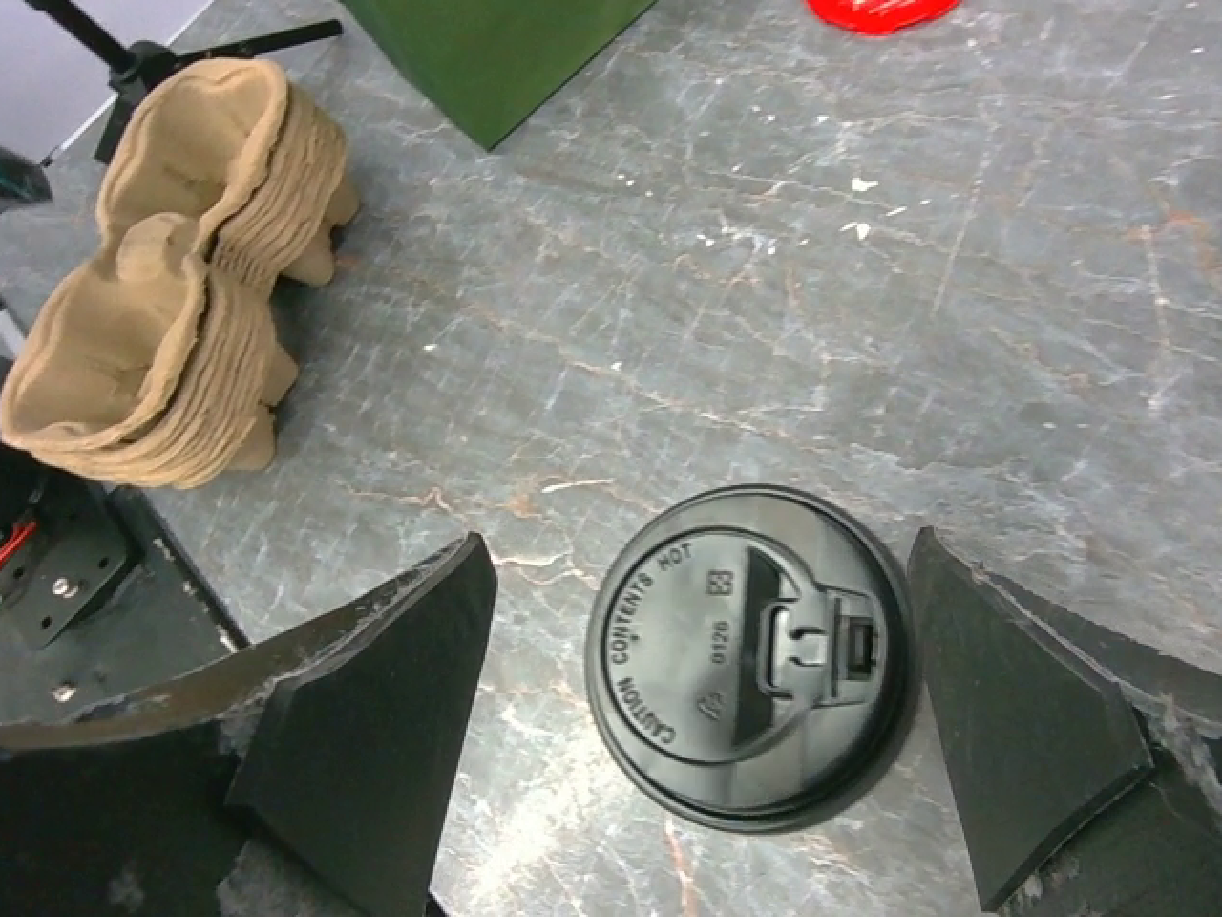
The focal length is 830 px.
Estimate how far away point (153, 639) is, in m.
0.404
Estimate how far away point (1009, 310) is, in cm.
34.5
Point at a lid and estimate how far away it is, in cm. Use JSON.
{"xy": [749, 660], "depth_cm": 20.5}
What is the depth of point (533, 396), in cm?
39.5
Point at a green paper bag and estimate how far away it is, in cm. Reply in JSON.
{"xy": [484, 52], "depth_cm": 41.5}
